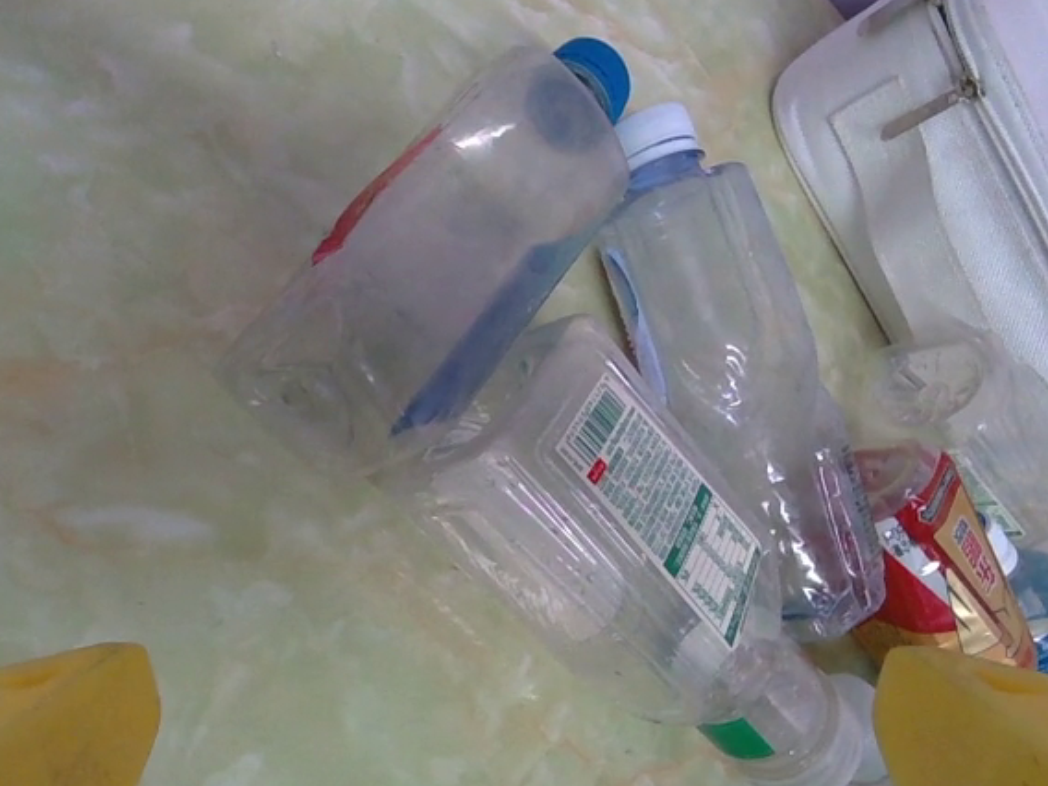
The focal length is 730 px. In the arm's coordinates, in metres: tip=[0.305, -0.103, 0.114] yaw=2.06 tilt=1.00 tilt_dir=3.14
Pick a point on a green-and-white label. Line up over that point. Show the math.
Green-and-white label: pixel (650, 489)
Where the gripper would land: (269, 642)
Offset right in the picture ~ 0.065 m
Offset up in the picture ~ 0.035 m
Picture right, in the arm's axes = (cos(yaw), sin(yaw)) = (cos(2.06), sin(2.06)) = (-0.470, 0.883)
Picture up, in the arm's axes = (-sin(yaw), cos(yaw)) = (-0.883, -0.470)
Move = offset right * picture right + offset up * picture up = 0.065 * (-0.470, 0.883) + 0.035 * (-0.883, -0.470) = (-0.061, 0.041) m
Target = tip + move = (0.305, -0.103) + (-0.061, 0.041) = (0.244, -0.062) m
Distance to move = sqrt((-0.061)**2 + 0.041**2) = 0.073 m
Lined up before the move (within 0.02 m)? 0.073 >= 0.02, so no
